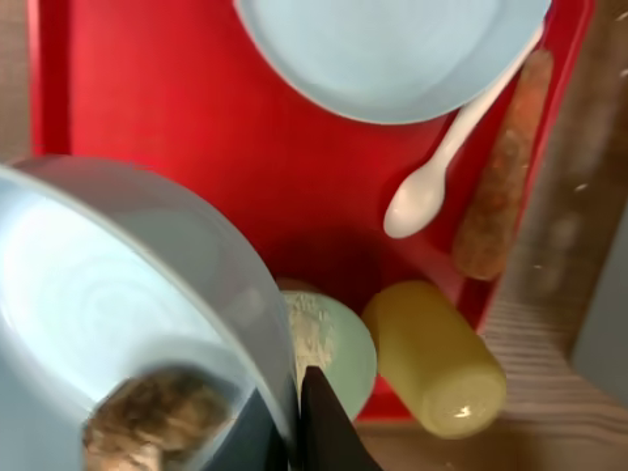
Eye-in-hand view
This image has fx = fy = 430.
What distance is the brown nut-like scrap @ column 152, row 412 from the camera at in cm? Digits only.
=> 11.3
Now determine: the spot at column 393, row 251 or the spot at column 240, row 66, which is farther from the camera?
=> spot at column 393, row 251
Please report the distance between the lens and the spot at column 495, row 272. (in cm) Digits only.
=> 27.7
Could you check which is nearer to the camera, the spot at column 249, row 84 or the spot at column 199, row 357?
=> spot at column 199, row 357
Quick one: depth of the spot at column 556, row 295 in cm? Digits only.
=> 34.5
